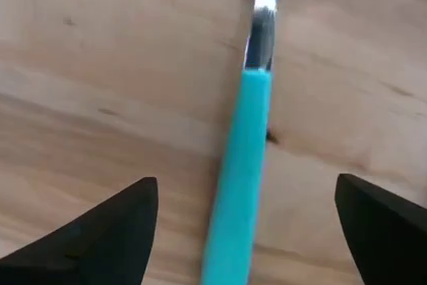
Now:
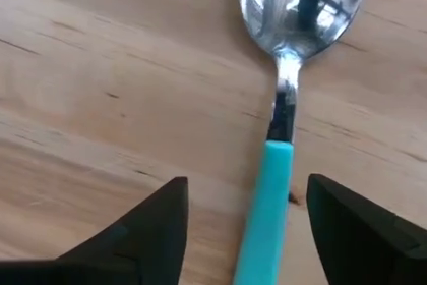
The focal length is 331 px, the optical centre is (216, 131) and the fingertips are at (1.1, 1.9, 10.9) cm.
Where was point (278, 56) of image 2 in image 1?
out of view
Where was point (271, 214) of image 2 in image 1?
[248, 158]
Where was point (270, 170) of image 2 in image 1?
[246, 106]
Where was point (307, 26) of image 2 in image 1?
out of view
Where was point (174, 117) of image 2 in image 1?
[139, 47]
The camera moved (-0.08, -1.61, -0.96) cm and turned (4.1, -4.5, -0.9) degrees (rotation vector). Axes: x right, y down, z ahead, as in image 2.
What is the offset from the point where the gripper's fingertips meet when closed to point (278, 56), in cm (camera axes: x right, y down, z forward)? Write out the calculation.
Match in image 1: out of view, so can't triangulate
Depth by eye ~ 11.4 cm
Right of the camera = (x - centre x) * depth / focal length = (278 - 216) * 11.4 / 331 = 2.1 cm
Down from the camera = (y - centre y) * depth / focal length = (56 - 131) * 11.4 / 331 = -2.6 cm
From the fingertips = (right, down, depth) - fingertips = (2.1, -2.6, 11.4) - (1.1, 1.9, 10.9) = (1.0, -4.5, 0.5) cm
Between the fingers? no
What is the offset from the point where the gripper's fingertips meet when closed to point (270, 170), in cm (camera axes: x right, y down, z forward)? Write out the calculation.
Match in image 1: (246, 106)
Lens distortion: small
Without the rotation = (246, 106) rotated by (-4.1, 4.5, 0.9) degrees = (273, 130)
Parallax in y = 130 - 170 = -40 px
Pixels from centre = 130 - 131 = -1 px
Depth = (focal length * move down - pixels from centre * move ahead) / parallax = (331 * (-1.61) - (-1) * (-0.96)) / (-40) = (-532.91 - 0.96) / (-40) = -533.87 / (-40) = 13.3 cm
Right of the camera = (x - centre x) * depth / focal length = (270 - 216) * 13.3 / 331 = 2.2 cm
Down from the camera = (y - centre y) * depth / focal length = (170 - 131) * 13.3 / 331 = 1.6 cm
From the fingertips = (right, down, depth) - fingertips = (2.2, 1.6, 13.3) - (1.1, 1.9, 10.9) = (1.1, -0.3, 2.4) cm
Between the fingers? no
